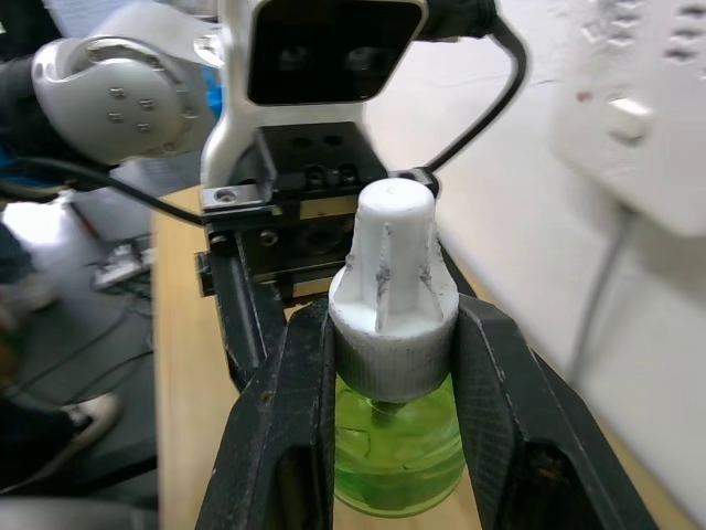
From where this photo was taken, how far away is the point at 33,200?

9.0 in

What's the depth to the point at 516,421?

2.4 in

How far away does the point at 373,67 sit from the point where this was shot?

5.2 in

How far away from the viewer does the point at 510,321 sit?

3.1 in

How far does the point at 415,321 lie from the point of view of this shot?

3.1 in

